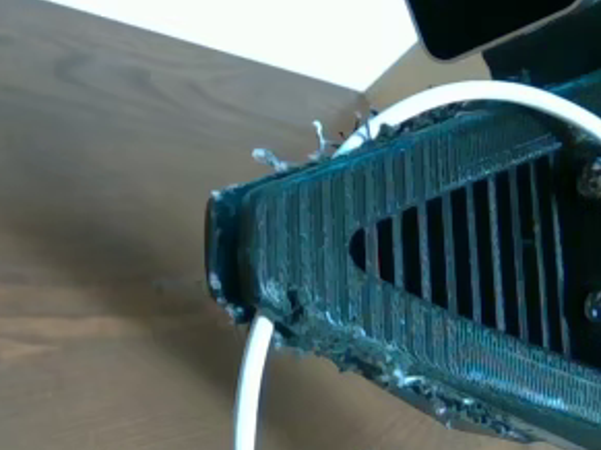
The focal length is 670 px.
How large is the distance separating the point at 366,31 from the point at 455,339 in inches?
34.28

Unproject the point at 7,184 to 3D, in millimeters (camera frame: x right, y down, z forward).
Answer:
(-213, -29, 475)

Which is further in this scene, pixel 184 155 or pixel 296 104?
pixel 296 104

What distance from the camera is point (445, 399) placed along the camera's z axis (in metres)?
0.10

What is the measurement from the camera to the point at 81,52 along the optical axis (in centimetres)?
61.9

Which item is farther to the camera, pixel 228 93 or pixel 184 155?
pixel 228 93

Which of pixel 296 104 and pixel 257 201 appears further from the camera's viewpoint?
pixel 296 104

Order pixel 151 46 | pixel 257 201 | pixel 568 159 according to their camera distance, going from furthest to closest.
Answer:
pixel 151 46 → pixel 568 159 → pixel 257 201

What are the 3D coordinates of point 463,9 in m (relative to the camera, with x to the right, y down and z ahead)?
(0.036, -0.048, 0.155)

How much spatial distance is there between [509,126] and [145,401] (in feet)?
1.32

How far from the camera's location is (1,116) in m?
0.51

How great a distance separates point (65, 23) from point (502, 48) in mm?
552

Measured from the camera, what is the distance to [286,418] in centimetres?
54.7

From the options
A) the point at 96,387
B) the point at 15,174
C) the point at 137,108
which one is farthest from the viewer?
the point at 137,108

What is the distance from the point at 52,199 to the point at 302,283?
1.494ft

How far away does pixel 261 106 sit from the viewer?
2.641ft

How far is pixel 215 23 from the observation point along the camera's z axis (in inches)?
30.20

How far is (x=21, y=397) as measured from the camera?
395 millimetres

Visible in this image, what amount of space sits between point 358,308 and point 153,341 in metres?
0.43

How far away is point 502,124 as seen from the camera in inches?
4.12

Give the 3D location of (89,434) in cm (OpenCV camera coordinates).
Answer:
(-13.4, 13.4, 41.4)

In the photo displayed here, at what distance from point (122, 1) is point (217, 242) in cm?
65.2

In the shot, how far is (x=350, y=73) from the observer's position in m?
0.99
